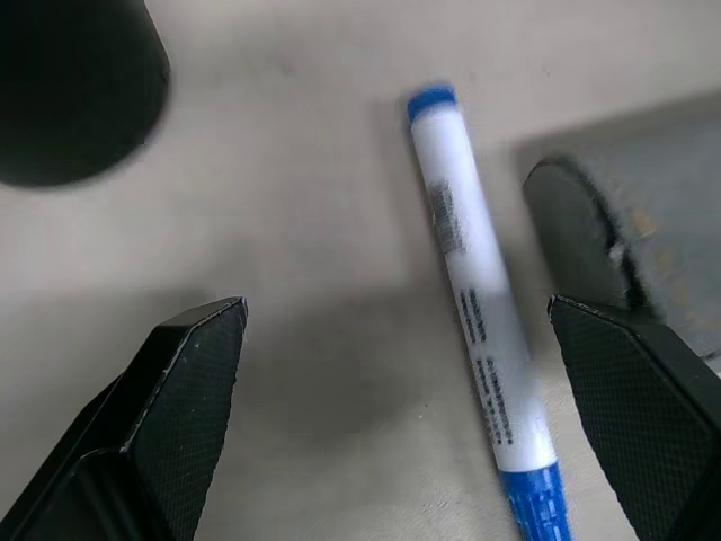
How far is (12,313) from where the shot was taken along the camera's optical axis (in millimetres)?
106

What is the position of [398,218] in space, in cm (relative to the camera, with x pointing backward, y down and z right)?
(-12.1, -1.5, 1.0)

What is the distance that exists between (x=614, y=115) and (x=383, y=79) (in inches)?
2.75

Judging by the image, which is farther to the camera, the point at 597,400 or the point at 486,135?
the point at 486,135

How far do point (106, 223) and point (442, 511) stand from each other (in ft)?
0.366

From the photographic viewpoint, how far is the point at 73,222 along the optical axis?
0.376ft

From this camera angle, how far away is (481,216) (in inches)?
4.28

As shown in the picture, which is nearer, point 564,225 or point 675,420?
point 675,420

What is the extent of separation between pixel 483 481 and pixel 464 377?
0.025 meters

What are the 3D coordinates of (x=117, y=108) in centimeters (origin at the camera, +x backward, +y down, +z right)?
(-10.7, -4.0, -6.0)

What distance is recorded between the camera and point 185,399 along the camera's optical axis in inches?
2.74

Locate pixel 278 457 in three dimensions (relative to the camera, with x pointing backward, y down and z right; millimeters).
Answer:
(-100, 42, -19)

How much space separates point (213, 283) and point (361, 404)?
1.87 inches

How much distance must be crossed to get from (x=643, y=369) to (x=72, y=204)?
134 mm

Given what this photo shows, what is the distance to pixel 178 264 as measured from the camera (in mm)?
113

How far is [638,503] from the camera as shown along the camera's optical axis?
7.1 centimetres

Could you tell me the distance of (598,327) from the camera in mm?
79

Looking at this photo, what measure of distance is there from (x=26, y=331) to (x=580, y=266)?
13.6 centimetres

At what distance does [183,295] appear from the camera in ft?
0.362

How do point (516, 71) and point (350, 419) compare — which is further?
point (516, 71)

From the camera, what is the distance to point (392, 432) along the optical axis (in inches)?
4.20

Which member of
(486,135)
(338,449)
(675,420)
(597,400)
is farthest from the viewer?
(486,135)

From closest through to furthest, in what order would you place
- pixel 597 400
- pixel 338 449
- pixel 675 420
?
pixel 675 420
pixel 597 400
pixel 338 449
